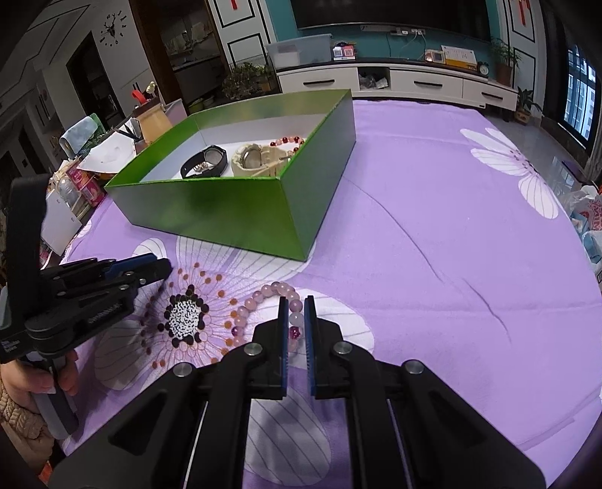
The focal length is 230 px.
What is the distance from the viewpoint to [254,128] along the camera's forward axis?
320mm

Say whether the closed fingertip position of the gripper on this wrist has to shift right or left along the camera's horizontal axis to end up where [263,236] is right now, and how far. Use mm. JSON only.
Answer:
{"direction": "left", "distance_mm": 25}

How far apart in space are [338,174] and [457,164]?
151mm

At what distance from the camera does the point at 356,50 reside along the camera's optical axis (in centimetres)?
135.2

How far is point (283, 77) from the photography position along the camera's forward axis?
1.421m

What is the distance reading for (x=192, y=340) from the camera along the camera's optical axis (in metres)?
0.147

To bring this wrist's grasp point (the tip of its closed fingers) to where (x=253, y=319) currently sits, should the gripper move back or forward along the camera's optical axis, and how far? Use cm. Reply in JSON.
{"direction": "forward", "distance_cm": 2.2}

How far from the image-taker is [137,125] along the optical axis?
0.403m

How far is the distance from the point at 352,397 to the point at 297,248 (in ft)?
0.389

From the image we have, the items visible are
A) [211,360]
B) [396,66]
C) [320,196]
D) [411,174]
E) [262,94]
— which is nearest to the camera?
[211,360]

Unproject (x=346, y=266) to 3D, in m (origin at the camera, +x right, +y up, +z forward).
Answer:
(0.035, -0.016, 0.163)

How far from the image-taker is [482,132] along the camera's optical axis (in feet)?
0.856

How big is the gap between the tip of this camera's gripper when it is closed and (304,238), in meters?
0.052

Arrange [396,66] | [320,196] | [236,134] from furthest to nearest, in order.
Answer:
[396,66] → [236,134] → [320,196]

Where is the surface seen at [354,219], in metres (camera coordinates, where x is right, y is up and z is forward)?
(0.048, 0.021, 0.190)

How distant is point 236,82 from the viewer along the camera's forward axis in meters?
1.545

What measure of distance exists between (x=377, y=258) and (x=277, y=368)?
0.389ft

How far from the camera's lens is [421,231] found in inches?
6.59

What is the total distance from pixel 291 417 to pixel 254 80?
2.105 m

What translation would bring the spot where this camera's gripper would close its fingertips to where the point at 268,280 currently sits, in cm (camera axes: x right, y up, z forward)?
(-2.2, 1.0, 3.9)

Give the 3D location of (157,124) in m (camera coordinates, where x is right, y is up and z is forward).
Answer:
(-0.278, 0.238, 0.351)

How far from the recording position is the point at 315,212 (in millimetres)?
174

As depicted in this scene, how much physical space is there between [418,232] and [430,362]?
102 millimetres

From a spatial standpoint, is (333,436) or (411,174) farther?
(411,174)

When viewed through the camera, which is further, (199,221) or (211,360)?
(199,221)

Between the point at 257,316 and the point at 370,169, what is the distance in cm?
18.7

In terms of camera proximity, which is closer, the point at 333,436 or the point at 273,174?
the point at 333,436
